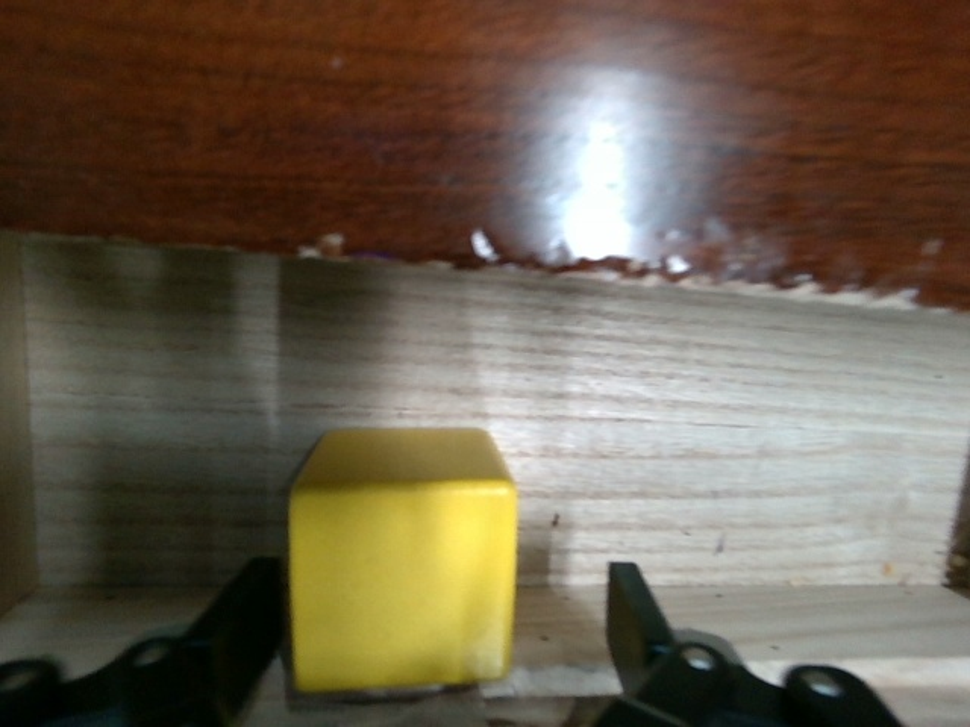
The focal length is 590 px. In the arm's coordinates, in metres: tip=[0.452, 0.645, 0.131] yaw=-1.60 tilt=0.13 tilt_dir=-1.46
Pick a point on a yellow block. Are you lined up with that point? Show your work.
Yellow block: pixel (402, 559)
Where the gripper would land: (450, 579)
Offset right in the image ≈ -0.013 m
Offset up in the image ≈ 0.023 m
Image right, in the arm's axes = (cos(yaw), sin(yaw)) = (cos(-1.60), sin(-1.60)) = (-0.029, -1.000)
Image up, in the arm's axes = (-sin(yaw), cos(yaw)) = (1.000, -0.029)
Move = offset right × image right + offset up × image up = -0.013 × (-0.029, -1.000) + 0.023 × (1.000, -0.029) = (0.023, 0.012) m
New position = tip + move = (0.452, 0.645) + (0.023, 0.012) = (0.475, 0.657) m
Distance to move = √(0.023² + 0.012²) = 0.026 m
Lined up (within 0.02 m)? 0.026 ≥ 0.02, so no
